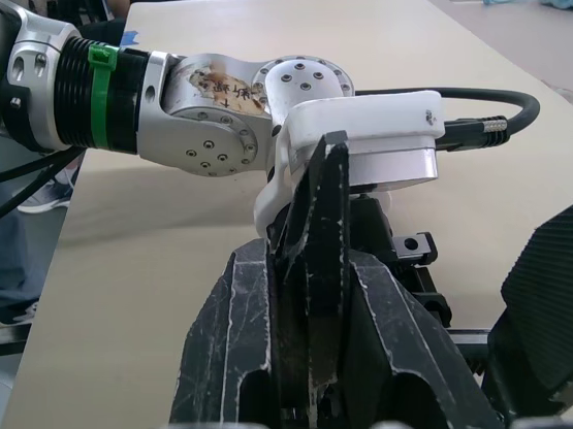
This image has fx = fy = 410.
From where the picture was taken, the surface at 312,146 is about 4.5 inches away.
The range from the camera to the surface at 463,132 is 5.2 inches.
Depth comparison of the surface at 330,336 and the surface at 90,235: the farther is the surface at 90,235.
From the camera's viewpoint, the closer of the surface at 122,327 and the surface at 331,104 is the surface at 331,104.
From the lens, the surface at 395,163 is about 4.5 inches away.
